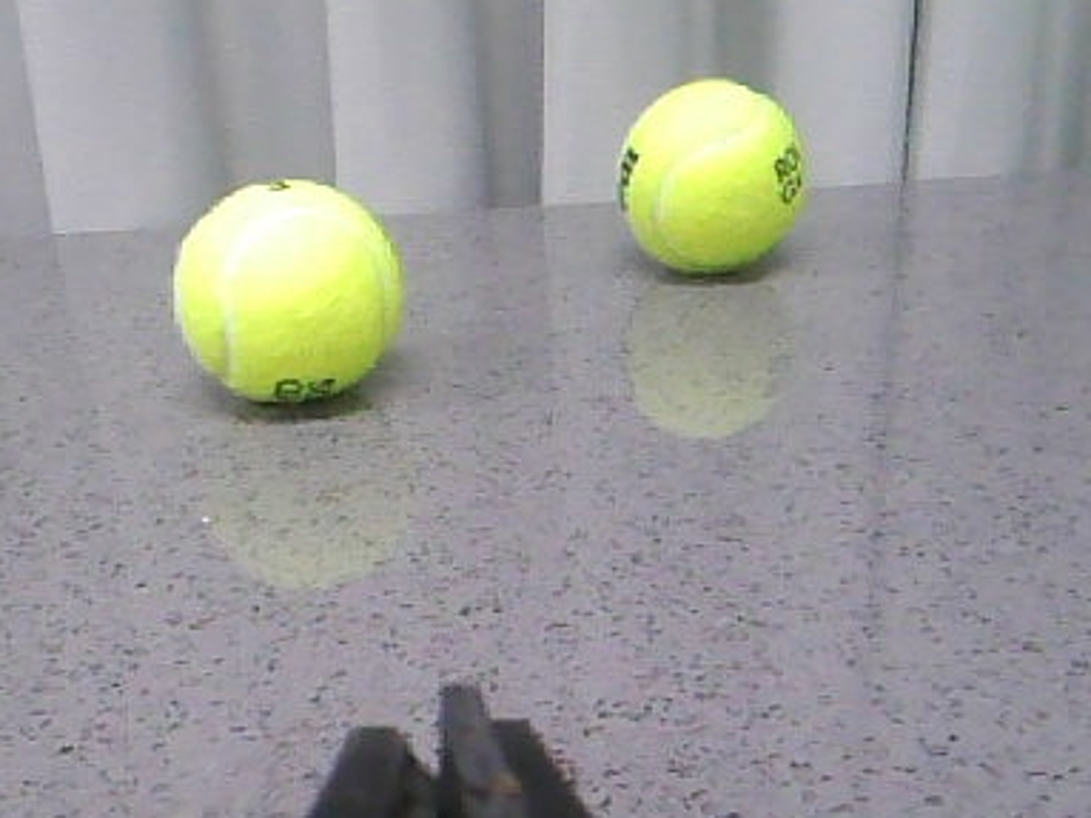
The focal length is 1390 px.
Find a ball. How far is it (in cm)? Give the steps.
Location: (289, 283)
Endpoints: (175, 290), (403, 290)
Size in the image = 403 - 175 = 228 px
Real size ≈ 7.1 cm
Distance = focal length · real size / size in the image = 1390 · 7.1 / 228 = 43.3 cm
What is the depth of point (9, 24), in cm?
64.6
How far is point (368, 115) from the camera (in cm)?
64.7
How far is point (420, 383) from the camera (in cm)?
45.9
